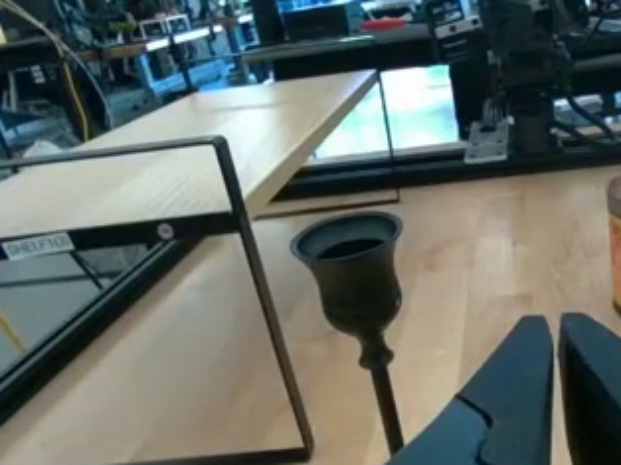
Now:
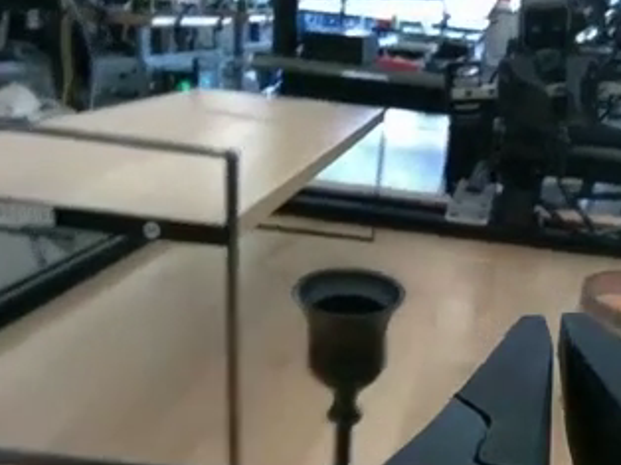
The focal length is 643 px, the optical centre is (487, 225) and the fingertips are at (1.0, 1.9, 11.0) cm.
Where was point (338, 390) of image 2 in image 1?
[360, 332]
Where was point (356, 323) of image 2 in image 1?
[359, 263]
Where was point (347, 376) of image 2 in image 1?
[365, 317]
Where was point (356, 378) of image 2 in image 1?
[377, 318]
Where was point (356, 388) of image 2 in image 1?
[380, 327]
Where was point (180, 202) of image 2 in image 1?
[186, 198]
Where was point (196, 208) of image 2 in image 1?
[202, 200]
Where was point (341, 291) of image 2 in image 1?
[343, 239]
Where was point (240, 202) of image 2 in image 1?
[242, 184]
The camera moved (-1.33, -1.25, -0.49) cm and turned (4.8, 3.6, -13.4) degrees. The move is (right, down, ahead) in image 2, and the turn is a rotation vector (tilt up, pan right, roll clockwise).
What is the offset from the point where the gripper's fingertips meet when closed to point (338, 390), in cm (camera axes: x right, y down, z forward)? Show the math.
In image 1: (360, 332)
Lens distortion: small
Corrected for the turn = (360, 332) rotated by (-4.8, -3.6, 13.4) degrees = (287, 351)
Shift in x = 287 - 338 = -51 px
Pixels from centre = 287 - 487 = -200 px
Depth = (focal length * move right - pixels from centre * move ahead) / shift = (643 * (-1.33) - (-200) * (-0.49)) / (-51) = (-855.19 - 98) / (-51) = -953.19 / (-51) = 18.7 cm
Right of the camera = (x - centre x) * depth / focal length = (338 - 487) * 18.7 / 643 = -4.3 cm
Down from the camera = (y - centre y) * depth / focal length = (390 - 225) * 18.7 / 643 = 4.8 cm
Offset = (right, down, depth) - fingertips = (-4.3, 4.8, 18.7) - (1.0, 1.9, 11.0) = (-5.3, 2.9, 7.7) cm
Between the fingers? no
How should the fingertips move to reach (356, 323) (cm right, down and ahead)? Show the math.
In image 1: (359, 263)
Lens distortion: small
Corrected for the turn = (359, 263) rotated by (-4.8, -3.6, 13.4) degrees = (304, 282)
Shift in x = 304 - 356 = -52 px
Pixels from centre = 304 - 487 = -183 px
Depth = (focal length * move right - pixels from centre * move ahead) / shift = (643 * (-1.33) - (-183) * (-0.49)) / (-52) = (-855.19 - 89.67) / (-52) = -944.86 / (-52) = 18.2 cm
Right of the camera = (x - centre x) * depth / focal length = (356 - 487) * 18.2 / 643 = -3.7 cm
Down from the camera = (y - centre y) * depth / focal length = (323 - 225) * 18.2 / 643 = 2.8 cm
Offset = (right, down, depth) - fingertips = (-3.7, 2.8, 18.2) - (1.0, 1.9, 11.0) = (-4.7, 0.9, 7.2) cm
Between the fingers? no
